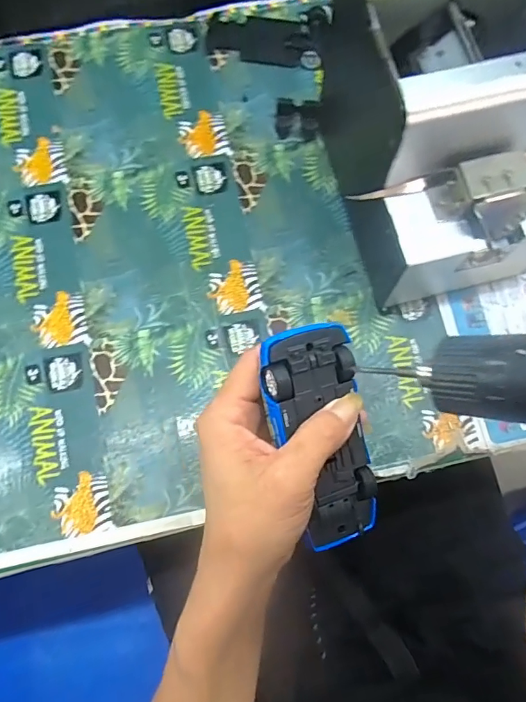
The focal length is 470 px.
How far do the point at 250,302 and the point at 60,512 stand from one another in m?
0.21

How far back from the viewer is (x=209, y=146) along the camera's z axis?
0.42 metres

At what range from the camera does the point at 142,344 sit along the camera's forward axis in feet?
1.23

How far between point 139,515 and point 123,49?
1.344 ft

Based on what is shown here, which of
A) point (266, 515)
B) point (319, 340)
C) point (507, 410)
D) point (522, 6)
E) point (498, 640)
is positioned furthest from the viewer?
point (498, 640)

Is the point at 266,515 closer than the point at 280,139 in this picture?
Yes

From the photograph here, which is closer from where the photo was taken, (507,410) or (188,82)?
(507,410)

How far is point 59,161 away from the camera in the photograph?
1.390ft

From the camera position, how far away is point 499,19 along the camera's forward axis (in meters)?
0.32

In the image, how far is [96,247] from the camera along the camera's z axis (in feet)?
1.32

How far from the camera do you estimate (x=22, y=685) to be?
0.75 meters

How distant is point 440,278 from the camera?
1.253 feet

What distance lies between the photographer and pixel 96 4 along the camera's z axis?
460 mm

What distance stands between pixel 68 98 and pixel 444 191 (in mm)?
341

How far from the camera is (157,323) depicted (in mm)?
380

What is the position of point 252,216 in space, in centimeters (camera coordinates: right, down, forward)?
(-0.8, -11.3, 40.7)

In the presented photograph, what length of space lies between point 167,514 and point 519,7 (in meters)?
0.41

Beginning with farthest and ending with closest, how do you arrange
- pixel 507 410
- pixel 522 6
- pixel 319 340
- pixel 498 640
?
pixel 498 640
pixel 522 6
pixel 319 340
pixel 507 410

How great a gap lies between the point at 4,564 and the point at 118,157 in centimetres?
33.6

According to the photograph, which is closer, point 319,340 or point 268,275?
point 319,340

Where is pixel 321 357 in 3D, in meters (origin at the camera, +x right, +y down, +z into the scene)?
(0.033, 0.004, 0.254)

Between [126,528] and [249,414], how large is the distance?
150mm

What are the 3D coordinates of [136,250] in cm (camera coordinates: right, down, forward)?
(-10.3, -8.1, 39.9)
